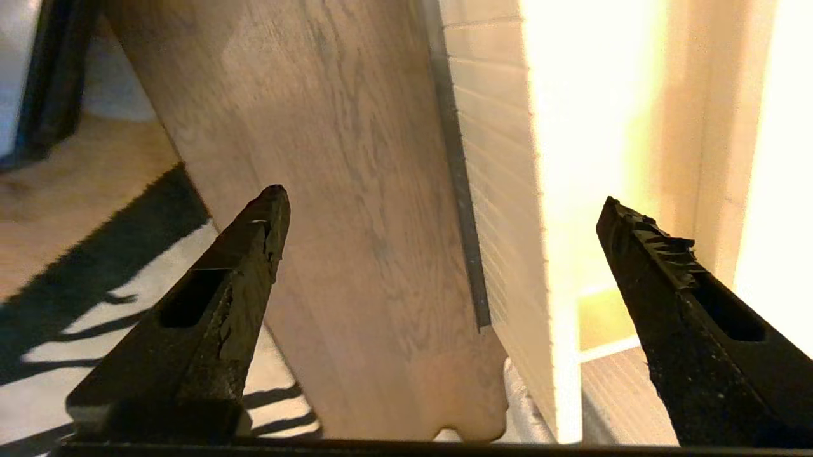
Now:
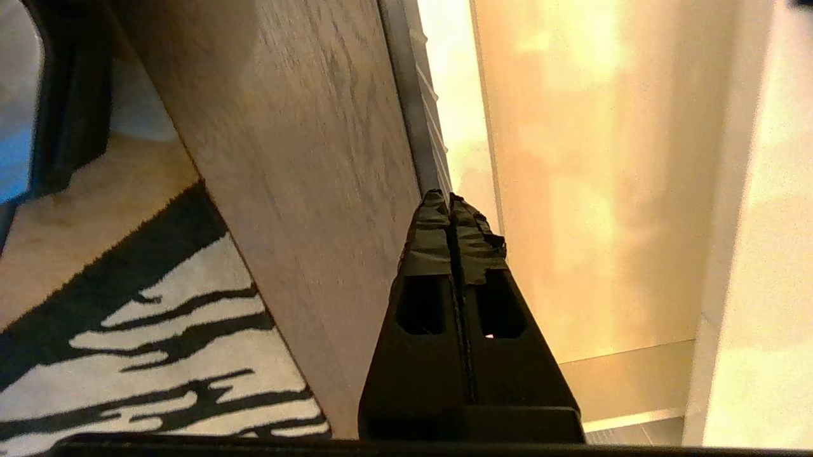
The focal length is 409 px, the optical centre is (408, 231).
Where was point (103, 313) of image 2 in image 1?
[67, 319]
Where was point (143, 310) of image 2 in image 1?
[116, 312]
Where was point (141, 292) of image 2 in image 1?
[113, 291]
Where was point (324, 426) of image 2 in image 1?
[314, 425]
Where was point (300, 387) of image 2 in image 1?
[288, 384]
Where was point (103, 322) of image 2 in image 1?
[66, 330]
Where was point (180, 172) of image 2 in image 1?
[158, 155]
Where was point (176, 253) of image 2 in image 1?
[153, 245]
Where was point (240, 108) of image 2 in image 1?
[224, 84]
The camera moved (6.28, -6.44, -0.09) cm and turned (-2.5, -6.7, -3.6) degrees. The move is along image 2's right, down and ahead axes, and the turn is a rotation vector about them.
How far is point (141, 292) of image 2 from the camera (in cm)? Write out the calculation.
Match in image 1: (113, 291)
Lens distortion: small
Without the rotation = (113, 291) rotated by (2.5, 6.7, 3.6) degrees = (179, 253)
Parallax in y = 253 - 292 = -39 px
Pixels from centre = 253 - 231 = 22 px
Depth = (focal length * move down - pixels from centre * move ahead) / parallax = (409 * (-6.44) - 22 * (-0.09)) / (-39) = (-2633.96 - (-1.98)) / (-39) = -2631.98 / (-39) = 67.5 cm
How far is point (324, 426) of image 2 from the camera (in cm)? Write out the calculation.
Match in image 1: (314, 425)
Lens distortion: small
Without the rotation = (314, 425) rotated by (2.5, 6.7, 3.6) degrees = (354, 395)
Parallax in y = 395 - 426 = -31 px
Pixels from centre = 395 - 231 = 164 px
Depth = (focal length * move down - pixels from centre * move ahead) / parallax = (409 * (-6.44) - 164 * (-0.09)) / (-31) = (-2633.96 - (-14.76)) / (-31) = -2619.2 / (-31) = 84.5 cm
